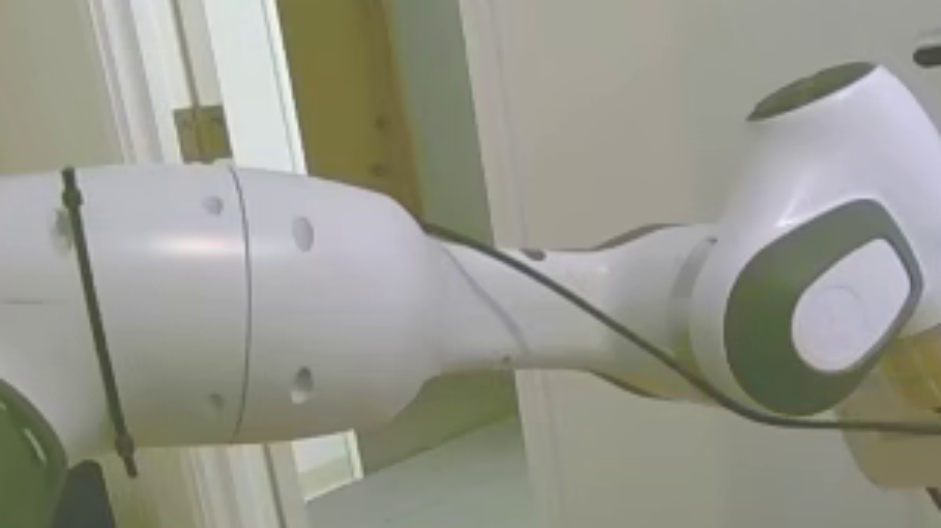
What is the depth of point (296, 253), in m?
0.43
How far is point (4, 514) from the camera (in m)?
0.36
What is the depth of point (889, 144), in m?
0.57
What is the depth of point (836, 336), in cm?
54.9
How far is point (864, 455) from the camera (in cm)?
72.9
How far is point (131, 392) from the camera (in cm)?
42.2
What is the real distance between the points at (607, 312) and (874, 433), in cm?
18.9
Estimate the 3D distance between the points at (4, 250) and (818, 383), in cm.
33.7
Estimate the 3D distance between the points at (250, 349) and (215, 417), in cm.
2.8
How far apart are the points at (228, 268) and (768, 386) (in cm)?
24.7
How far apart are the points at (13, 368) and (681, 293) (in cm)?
29.8
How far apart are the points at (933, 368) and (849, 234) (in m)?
0.11
